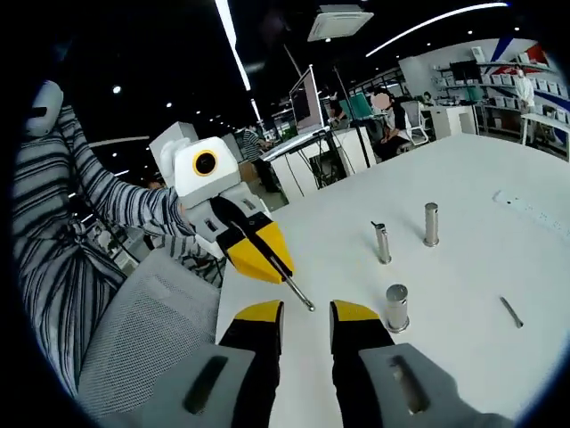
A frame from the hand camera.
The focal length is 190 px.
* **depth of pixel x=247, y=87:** 349.4 centimeters
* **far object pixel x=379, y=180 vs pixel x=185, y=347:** pixel x=379, y=180
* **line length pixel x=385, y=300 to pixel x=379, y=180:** 39.2 centimeters
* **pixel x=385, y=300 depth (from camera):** 19.6 centimeters
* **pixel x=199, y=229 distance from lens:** 16.3 centimeters
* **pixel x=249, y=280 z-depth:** 33.9 centimeters
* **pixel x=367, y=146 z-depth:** 197.9 centimeters
